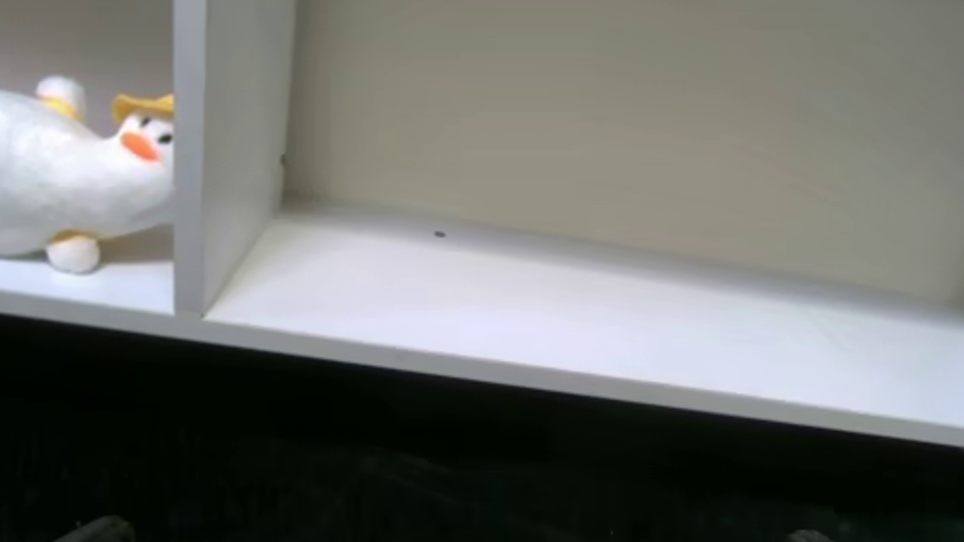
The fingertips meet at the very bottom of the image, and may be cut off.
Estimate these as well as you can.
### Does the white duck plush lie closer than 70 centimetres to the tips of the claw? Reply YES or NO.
YES

